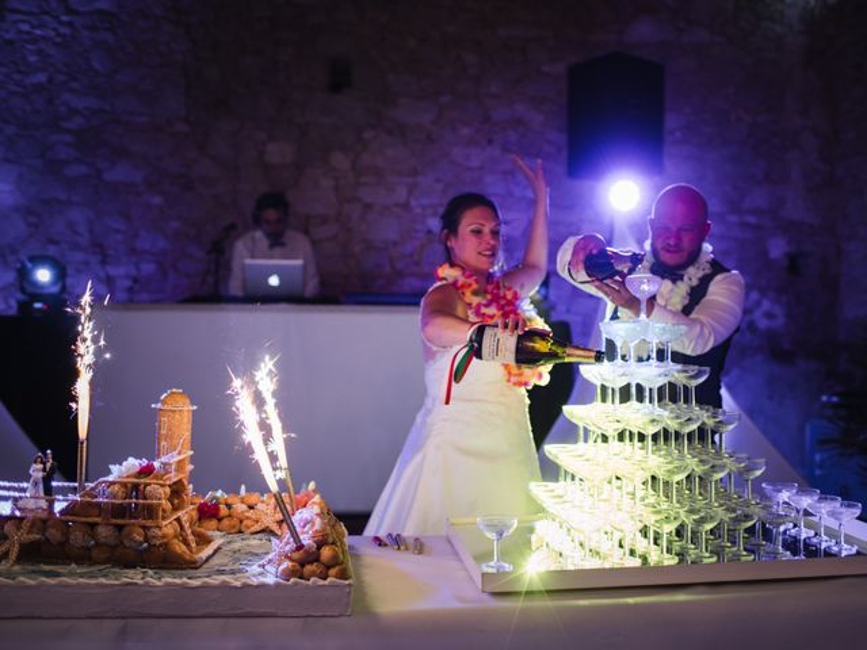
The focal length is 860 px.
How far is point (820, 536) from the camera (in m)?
1.72
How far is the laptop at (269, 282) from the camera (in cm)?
430.1
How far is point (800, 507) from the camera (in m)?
1.75
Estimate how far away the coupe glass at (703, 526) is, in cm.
163.7
